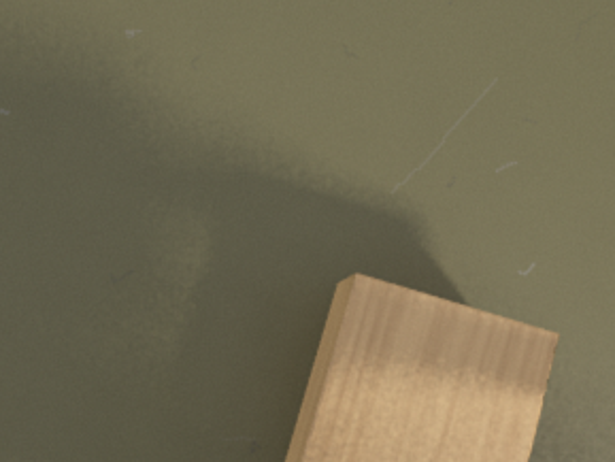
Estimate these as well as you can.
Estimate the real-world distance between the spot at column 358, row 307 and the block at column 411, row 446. approx. 2.8 centimetres
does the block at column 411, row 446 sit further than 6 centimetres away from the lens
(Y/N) Y
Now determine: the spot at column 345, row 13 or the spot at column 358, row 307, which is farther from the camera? the spot at column 345, row 13
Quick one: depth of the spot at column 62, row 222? approx. 16.5 centimetres
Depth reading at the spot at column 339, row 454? approx. 11.4 centimetres
